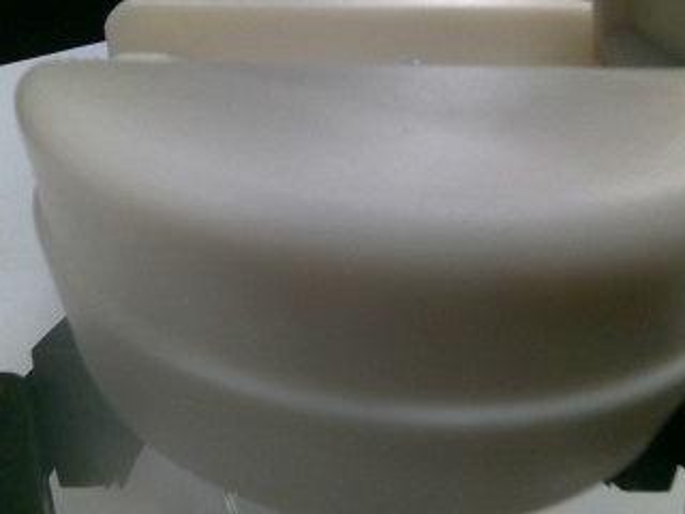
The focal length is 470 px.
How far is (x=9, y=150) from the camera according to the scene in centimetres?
25.4

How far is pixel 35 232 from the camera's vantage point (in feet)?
0.65

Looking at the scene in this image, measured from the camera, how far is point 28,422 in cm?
5.4

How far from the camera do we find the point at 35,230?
201 millimetres

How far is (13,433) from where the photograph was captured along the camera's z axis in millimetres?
53

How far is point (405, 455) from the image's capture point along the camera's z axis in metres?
0.06

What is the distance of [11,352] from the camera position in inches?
5.90

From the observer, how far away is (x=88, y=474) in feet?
0.21

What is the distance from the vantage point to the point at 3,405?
0.06 m

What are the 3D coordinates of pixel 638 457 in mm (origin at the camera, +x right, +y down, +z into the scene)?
(46, 32, 78)
